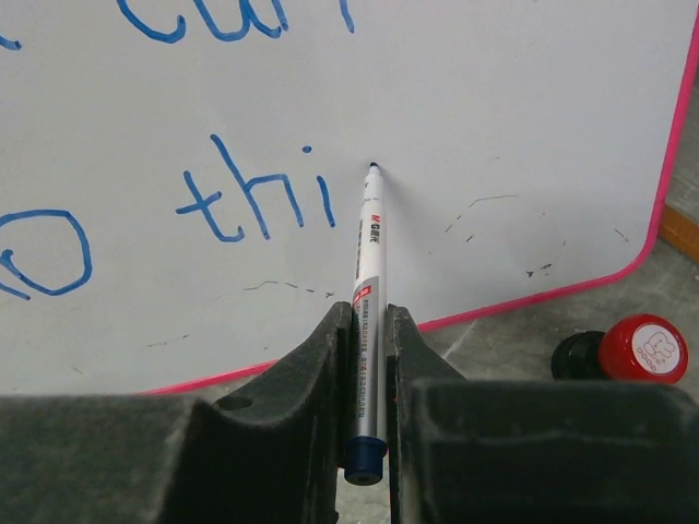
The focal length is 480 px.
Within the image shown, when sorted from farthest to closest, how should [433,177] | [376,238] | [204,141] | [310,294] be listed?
1. [310,294]
2. [433,177]
3. [204,141]
4. [376,238]

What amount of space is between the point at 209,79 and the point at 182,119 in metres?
0.02

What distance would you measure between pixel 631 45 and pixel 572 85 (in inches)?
1.13

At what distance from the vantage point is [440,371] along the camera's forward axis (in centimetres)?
9.2

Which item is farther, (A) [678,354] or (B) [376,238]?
(A) [678,354]

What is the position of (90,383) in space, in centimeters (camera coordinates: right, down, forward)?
(-12.8, 6.0, 24.5)

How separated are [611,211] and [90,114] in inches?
9.42

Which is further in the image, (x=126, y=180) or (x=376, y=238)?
(x=126, y=180)

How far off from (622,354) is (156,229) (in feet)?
0.70

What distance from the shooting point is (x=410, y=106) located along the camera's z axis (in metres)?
0.18

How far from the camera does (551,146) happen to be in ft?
0.68

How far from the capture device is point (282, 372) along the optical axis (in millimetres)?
96

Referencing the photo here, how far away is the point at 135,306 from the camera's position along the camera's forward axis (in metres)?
0.22

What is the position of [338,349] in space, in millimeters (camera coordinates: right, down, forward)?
(-2, 21, 113)

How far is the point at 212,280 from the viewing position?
22.2 cm

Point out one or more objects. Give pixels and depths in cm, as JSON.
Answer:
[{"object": "red cap", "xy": [643, 349], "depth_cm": 20.5}, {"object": "silver marker", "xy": [369, 262], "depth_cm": 15.2}]

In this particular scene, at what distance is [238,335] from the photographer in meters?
0.24

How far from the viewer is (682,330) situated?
0.28 m
